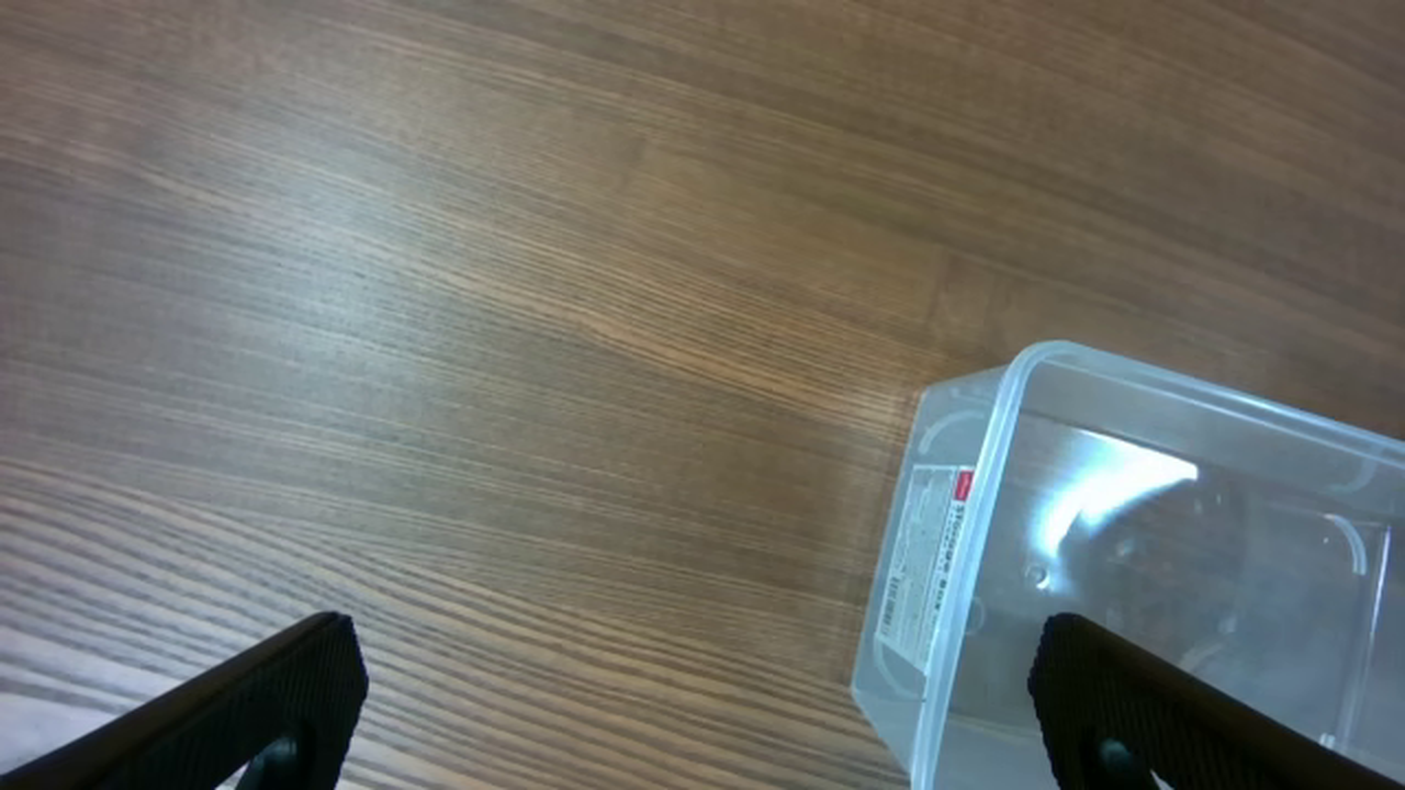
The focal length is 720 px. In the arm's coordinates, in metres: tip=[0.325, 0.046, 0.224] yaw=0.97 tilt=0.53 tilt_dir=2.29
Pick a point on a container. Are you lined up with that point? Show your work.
Container: at (1125, 494)
Where the gripper would land: (626, 498)
Offset right in the image ≈ 0.259 m
Offset up in the image ≈ -0.001 m
Image right, in the arm's axes = (cos(yaw), sin(yaw)) = (cos(0.97), sin(0.97)) = (0.565, 0.825)
Image up, in the arm's axes = (-sin(yaw), cos(yaw)) = (-0.825, 0.565)
Move = offset right * image right + offset up * image up = 0.259 * (0.565, 0.825) + (-0.001) * (-0.825, 0.565) = (0.147, 0.213) m
New position = tip + move = (0.325, 0.046) + (0.147, 0.213) = (0.472, 0.259) m
Length of the move = sqrt(0.147^2 + 0.213^2) = 0.259 m
Lined up (within 0.02 m)? 0.259 >= 0.02, so no
